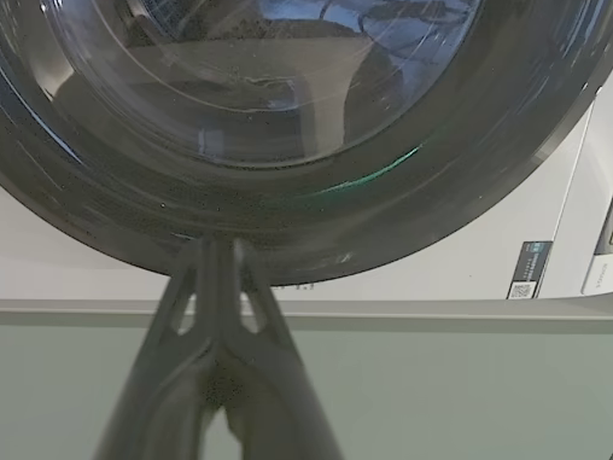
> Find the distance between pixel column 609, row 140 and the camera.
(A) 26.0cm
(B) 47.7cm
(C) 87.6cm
B
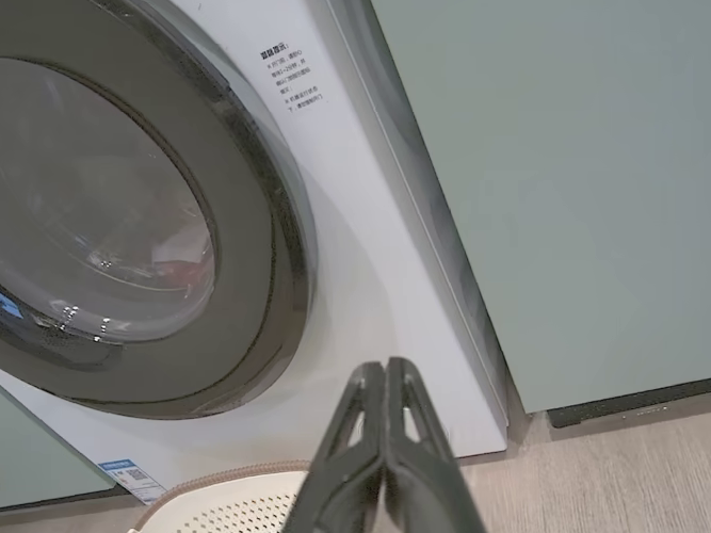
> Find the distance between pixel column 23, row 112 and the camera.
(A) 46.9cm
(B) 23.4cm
A
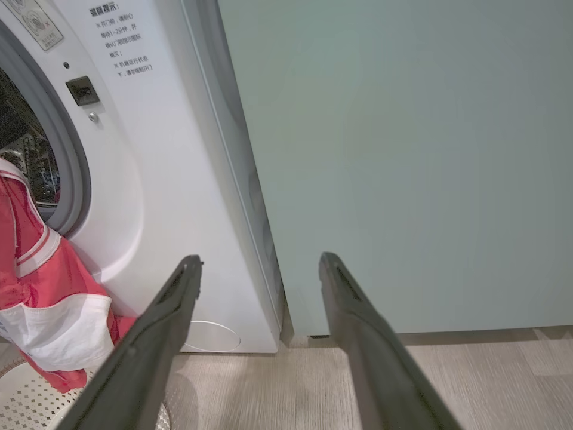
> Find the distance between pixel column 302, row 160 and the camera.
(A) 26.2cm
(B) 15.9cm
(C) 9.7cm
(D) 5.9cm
A
